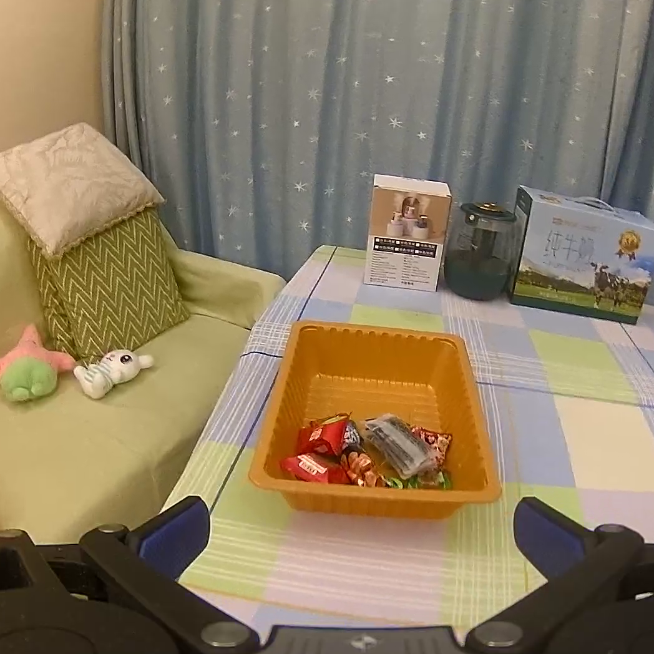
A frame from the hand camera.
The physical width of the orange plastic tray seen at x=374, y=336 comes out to 0.22m.
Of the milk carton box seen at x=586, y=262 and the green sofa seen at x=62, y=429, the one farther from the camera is the green sofa.
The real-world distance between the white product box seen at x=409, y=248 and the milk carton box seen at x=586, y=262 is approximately 0.33m.
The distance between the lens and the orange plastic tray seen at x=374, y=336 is 0.58m.
